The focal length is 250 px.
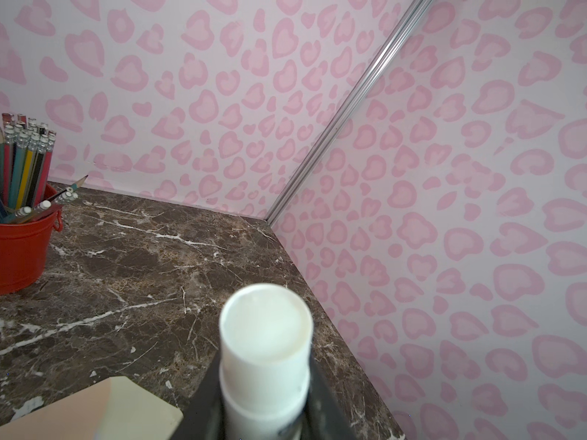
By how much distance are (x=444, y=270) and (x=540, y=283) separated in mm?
151

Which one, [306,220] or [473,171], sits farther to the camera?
[306,220]

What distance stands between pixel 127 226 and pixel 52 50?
0.300m

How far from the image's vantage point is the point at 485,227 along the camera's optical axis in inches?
23.49

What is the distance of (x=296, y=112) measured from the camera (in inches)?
28.32

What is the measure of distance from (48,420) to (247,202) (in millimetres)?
663

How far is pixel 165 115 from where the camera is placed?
51.4cm

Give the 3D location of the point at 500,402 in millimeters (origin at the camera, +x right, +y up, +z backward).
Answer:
(405, -338, -549)

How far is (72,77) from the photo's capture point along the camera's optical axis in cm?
38.4

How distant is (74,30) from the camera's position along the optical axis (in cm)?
35.5

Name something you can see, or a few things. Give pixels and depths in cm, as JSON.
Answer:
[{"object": "white cylindrical glue stick", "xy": [266, 327], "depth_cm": 5.8}]

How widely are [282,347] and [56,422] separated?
34.6 centimetres

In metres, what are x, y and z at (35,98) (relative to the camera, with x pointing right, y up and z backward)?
(-0.446, 0.197, -0.369)

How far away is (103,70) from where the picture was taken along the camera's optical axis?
1.331ft

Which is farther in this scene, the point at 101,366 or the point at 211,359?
the point at 211,359

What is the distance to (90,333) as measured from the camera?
30.2 cm

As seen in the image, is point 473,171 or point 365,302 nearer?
point 473,171

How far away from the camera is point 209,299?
47.6 centimetres
